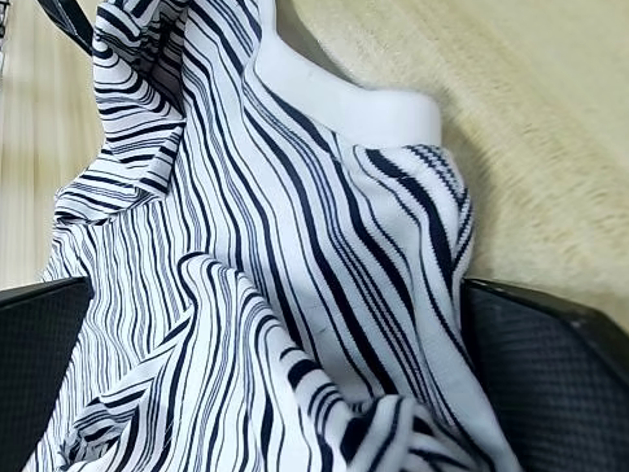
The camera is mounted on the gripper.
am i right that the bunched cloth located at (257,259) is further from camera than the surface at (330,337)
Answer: yes
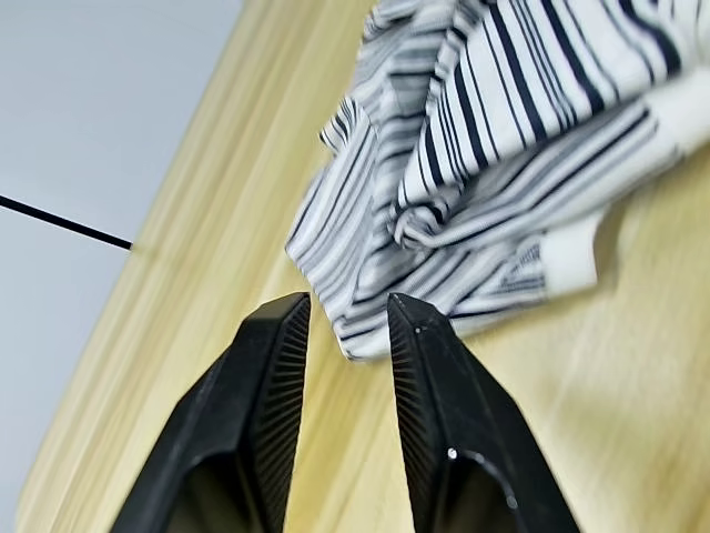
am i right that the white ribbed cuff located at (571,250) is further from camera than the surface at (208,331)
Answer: no
